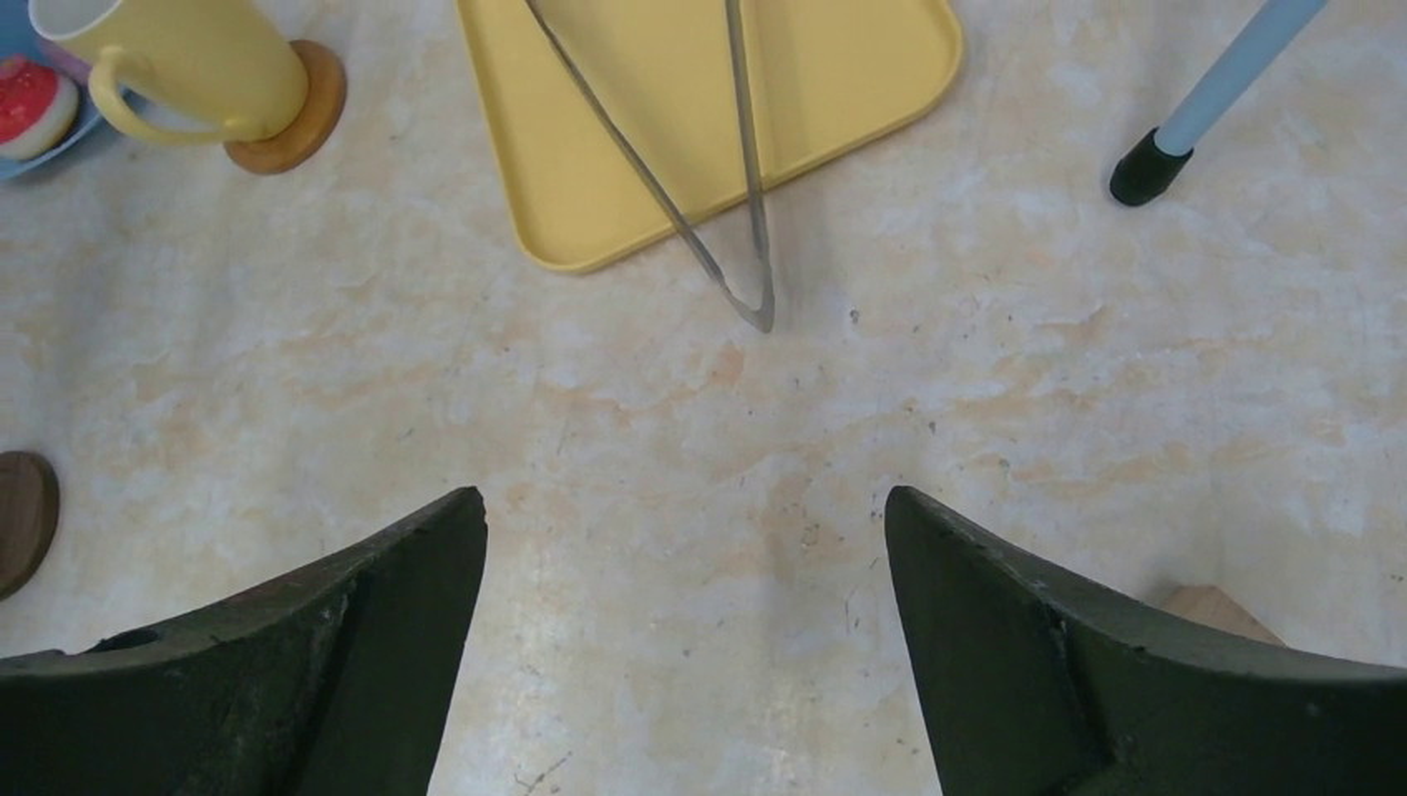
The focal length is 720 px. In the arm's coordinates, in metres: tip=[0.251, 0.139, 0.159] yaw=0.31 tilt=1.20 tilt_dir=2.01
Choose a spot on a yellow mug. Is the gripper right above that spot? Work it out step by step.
Yellow mug: at (183, 57)
Where the gripper would land: (805, 565)
Error right in the picture ≈ -0.289 m
Error up in the picture ≈ 0.248 m
Picture right, in the arm's axes = (cos(yaw), sin(yaw)) = (cos(0.31), sin(0.31)) = (0.952, 0.305)
Picture up, in the arm's axes = (-sin(yaw), cos(yaw)) = (-0.305, 0.952)
Move = error right × picture right + error up × picture up = -0.289 × (0.952, 0.305) + 0.248 × (-0.305, 0.952) = (-0.351, 0.148) m
Goal = tip + move = (0.251, 0.139) + (-0.351, 0.148) = (-0.100, 0.287) m
Distance to move = √((-0.351)² + 0.148²) = 0.381 m
Lined up (within 0.02 m)? 0.381 ≥ 0.02, so no
